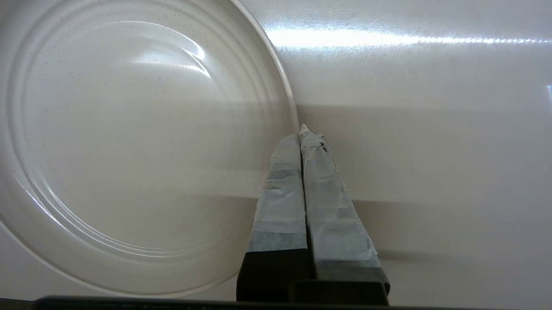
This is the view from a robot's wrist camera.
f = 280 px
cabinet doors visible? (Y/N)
N.
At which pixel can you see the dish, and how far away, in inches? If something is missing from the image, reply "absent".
(x=129, y=142), 6.7 inches
